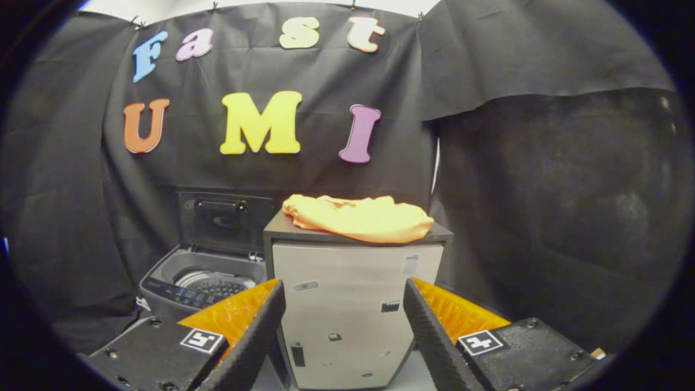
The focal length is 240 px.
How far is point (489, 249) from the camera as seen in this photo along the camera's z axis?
0.674m

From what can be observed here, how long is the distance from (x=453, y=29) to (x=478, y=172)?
0.683m

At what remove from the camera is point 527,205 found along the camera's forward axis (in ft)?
1.718

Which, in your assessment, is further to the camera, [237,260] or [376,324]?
[237,260]

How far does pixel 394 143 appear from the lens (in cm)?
101.2

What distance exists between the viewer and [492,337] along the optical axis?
0.063 meters

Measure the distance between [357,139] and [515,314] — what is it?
3.282 feet

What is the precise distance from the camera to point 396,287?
46.8 cm

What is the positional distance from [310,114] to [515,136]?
0.799 metres

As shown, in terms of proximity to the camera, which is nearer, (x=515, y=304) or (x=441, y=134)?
(x=515, y=304)

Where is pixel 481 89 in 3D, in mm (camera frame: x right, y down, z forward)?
(433, -389, 599)

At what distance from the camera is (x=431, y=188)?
1.025 m

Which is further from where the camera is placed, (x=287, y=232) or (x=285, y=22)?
(x=285, y=22)

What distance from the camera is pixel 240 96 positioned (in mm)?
877

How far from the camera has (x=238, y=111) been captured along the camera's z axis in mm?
890

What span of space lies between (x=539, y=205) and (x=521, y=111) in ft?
1.036

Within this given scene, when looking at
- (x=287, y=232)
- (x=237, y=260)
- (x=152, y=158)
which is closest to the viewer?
(x=287, y=232)

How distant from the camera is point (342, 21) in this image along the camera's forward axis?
868 millimetres

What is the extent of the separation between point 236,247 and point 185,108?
30.77 inches

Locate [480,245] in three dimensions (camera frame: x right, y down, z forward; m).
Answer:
(0.467, 0.204, 0.720)

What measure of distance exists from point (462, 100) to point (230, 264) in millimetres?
1023

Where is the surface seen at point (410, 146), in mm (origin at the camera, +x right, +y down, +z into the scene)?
(281, -249, 1003)

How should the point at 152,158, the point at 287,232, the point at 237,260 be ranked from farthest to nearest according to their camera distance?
the point at 152,158 > the point at 237,260 > the point at 287,232
